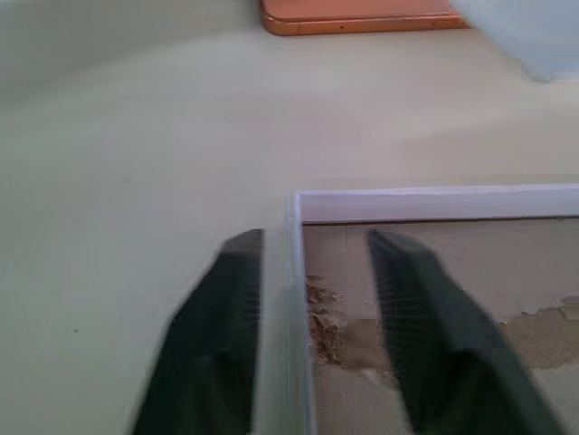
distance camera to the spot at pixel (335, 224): 13 centimeters
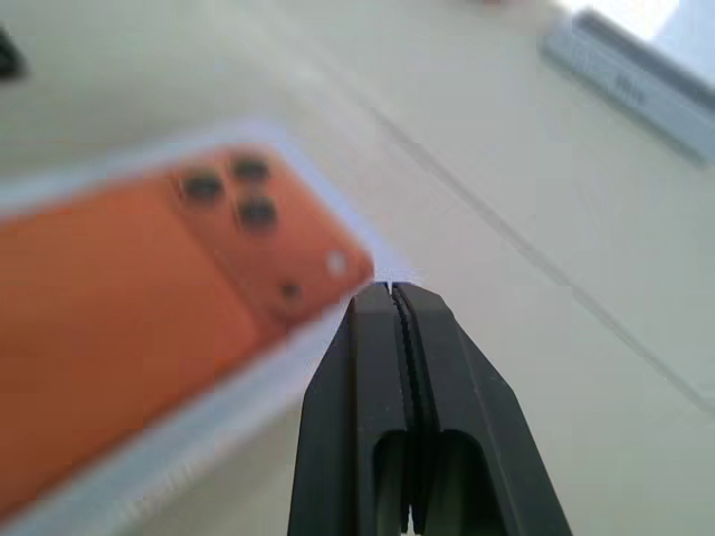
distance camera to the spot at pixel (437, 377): 6 centimeters
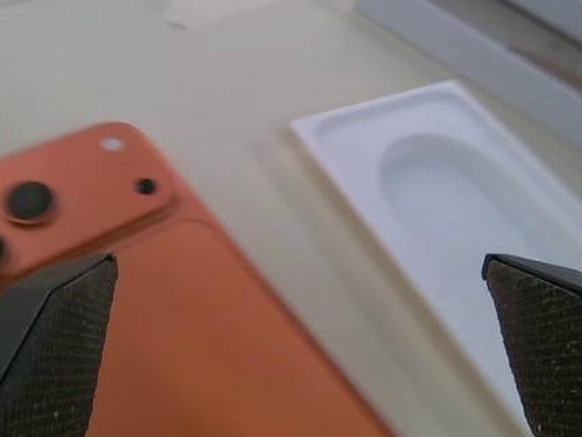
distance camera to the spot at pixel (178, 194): 17 centimeters
